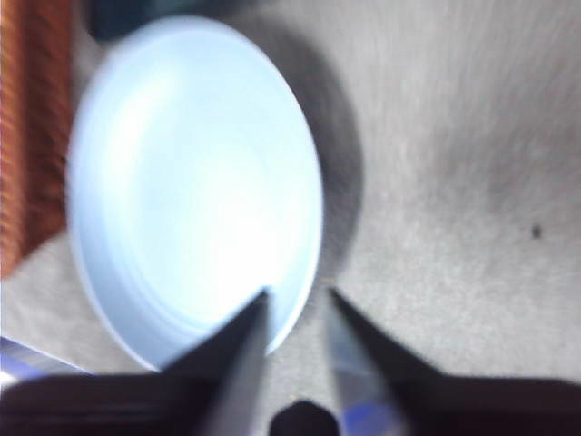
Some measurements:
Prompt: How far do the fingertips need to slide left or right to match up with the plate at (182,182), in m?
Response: Left 0.073 m

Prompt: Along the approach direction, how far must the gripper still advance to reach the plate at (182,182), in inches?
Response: 5.7 in

